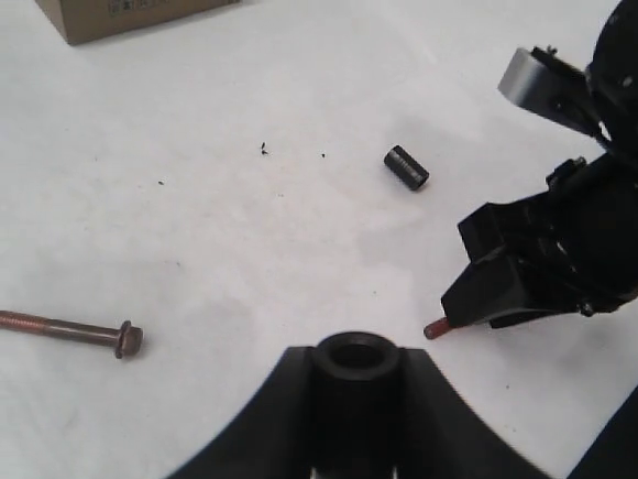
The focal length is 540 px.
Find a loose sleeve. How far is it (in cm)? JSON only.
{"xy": [407, 167], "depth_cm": 39.4}
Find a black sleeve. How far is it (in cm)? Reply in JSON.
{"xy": [353, 424], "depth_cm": 10.1}
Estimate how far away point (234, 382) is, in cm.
29.6
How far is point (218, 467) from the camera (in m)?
0.072
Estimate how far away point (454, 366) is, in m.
0.339
